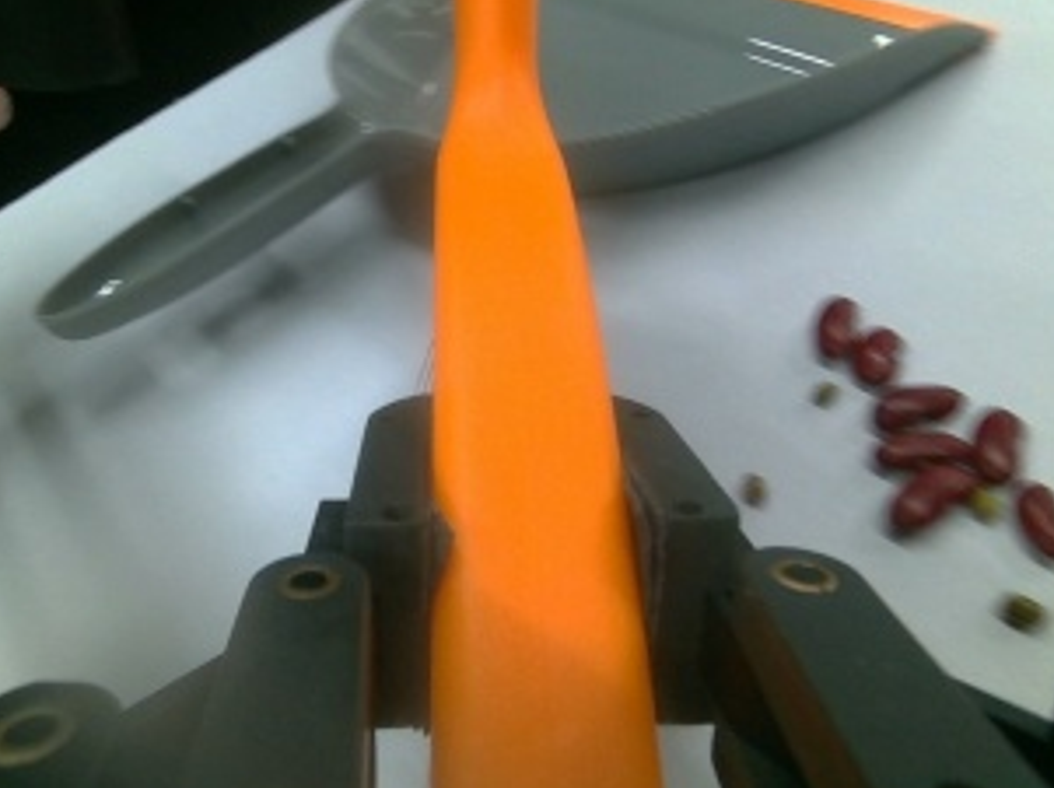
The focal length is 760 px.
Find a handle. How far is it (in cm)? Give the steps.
Pixel: (253, 201)
Edges: (51, 328), (367, 127)
Apparent size = sqrt((367 - 51)^2 + (328 - 127)^2) = 375 px
Real size: about 9.9 cm
Depth = focal length * real size / apparent size = 760 * 9.9 / 375 = 20.1 cm
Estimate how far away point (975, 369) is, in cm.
14.9
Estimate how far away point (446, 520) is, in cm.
8.0
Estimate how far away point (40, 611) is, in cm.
18.8
